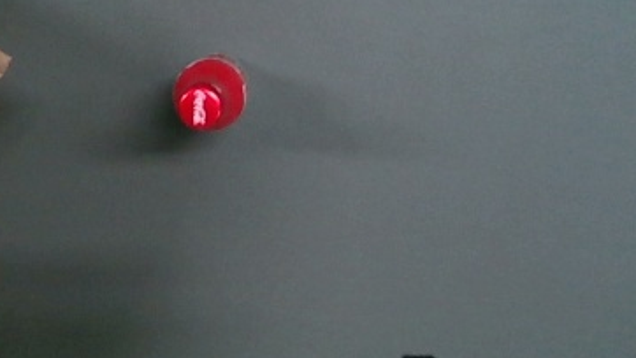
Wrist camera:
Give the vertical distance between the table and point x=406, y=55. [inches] 0.0
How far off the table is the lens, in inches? 23.7
